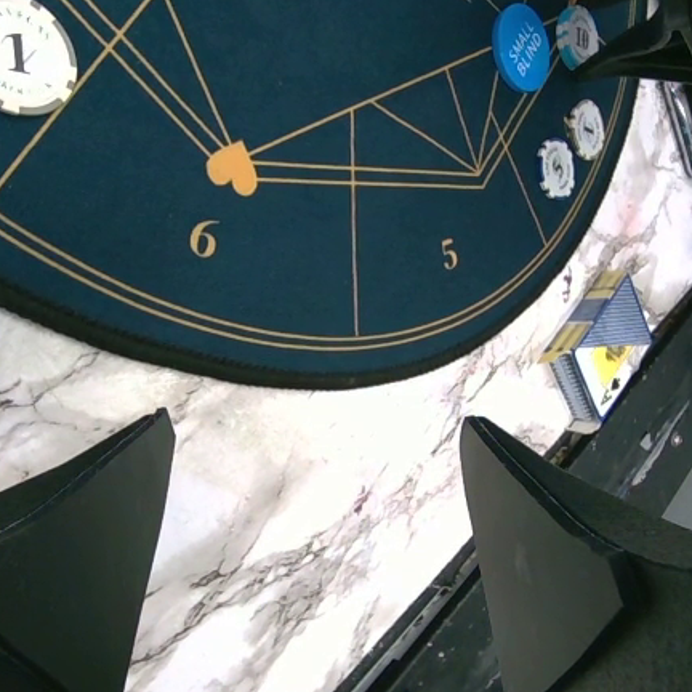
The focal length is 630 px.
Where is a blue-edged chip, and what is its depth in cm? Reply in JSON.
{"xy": [521, 44], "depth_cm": 37.2}
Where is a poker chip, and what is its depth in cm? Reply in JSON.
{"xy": [12, 52], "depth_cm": 20.6}
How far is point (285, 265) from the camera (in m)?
0.283
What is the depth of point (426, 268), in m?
0.339
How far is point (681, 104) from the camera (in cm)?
51.2
